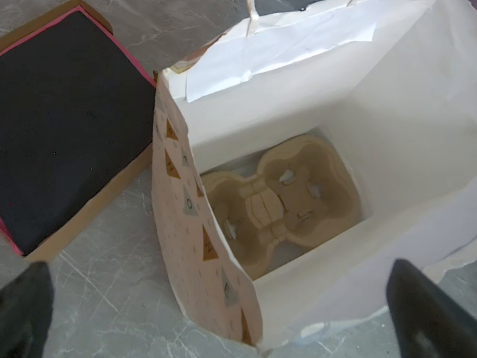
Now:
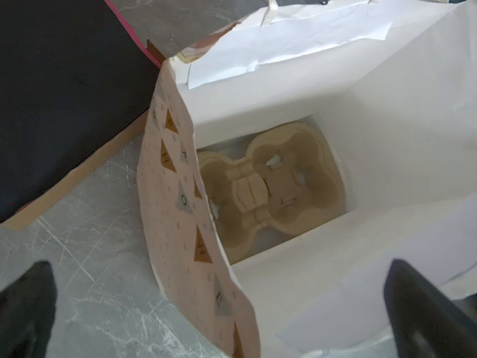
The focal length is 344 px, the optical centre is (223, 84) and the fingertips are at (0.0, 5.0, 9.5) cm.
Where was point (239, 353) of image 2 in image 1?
[247, 335]
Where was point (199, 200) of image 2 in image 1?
[202, 199]
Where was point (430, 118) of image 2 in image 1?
[429, 113]
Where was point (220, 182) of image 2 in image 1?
[234, 201]
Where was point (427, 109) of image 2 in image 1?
[425, 103]
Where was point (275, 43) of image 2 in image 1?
[264, 52]
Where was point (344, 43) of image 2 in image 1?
[333, 48]
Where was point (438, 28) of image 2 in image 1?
[421, 24]
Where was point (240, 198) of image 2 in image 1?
[255, 214]
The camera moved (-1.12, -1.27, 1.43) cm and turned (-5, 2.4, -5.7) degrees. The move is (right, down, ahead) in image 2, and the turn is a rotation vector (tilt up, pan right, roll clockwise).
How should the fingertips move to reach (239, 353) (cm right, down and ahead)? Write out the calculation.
Match in image 1: (247, 335)
Lens distortion: small
Without the rotation = (247, 335) rotated by (5, -2.4, 5.7) degrees = (209, 292)
Parallax in y = 292 - 353 = -61 px
Pixels from centre = 292 - 84 = 208 px
Depth = (focal length * move down - pixels from centre * move ahead) / parallax = (344 * (-1.27) - 208 * 1.43) / (-61) = (-436.88 - 297.44) / (-61) = -734.32 / (-61) = 12.0 cm
Right of the camera: about 0.6 cm
Down from the camera: about 8.8 cm
Offset = (right, down, depth) - fingertips = (0.6, 8.8, 12.0) - (0.0, 5.0, 9.5) = (0.6, 3.8, 2.5) cm
If I closed now, would that point be between the fingertips? no
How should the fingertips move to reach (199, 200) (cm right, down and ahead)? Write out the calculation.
Match in image 1: (202, 199)
Lens distortion: small
Without the rotation = (202, 199) rotated by (5, -2.4, 5.7) degrees = (179, 164)
Parallax in y = 164 - 200 = -36 px
Pixels from centre = 164 - 84 = 80 px
Depth = (focal length * move down - pixels from centre * move ahead) / parallax = (344 * (-1.27) - 80 * 1.43) / (-36) = (-436.88 - 114.4) / (-36) = -551.28 / (-36) = 15.3 cm
Right of the camera: about -1.0 cm
Down from the camera: about 4.8 cm
Offset = (right, down, depth) - fingertips = (-1.0, 4.8, 15.3) - (0.0, 5.0, 9.5) = (-1.0, -0.2, 5.8) cm
If I closed now, would that point be between the fingertips? no
